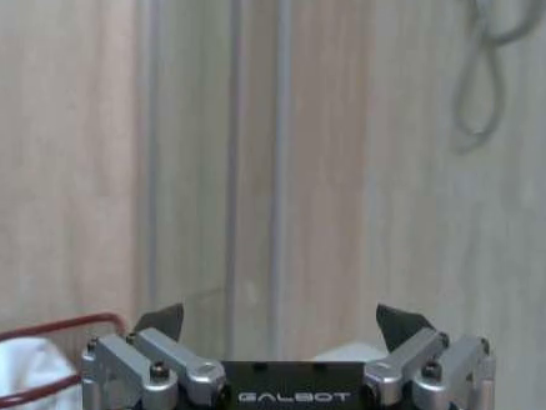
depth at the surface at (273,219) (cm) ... 66.6
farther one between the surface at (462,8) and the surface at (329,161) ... surface at (329,161)
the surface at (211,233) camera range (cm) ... 107.9
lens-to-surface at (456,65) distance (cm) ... 117.0
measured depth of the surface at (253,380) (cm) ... 15.0
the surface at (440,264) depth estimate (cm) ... 122.7
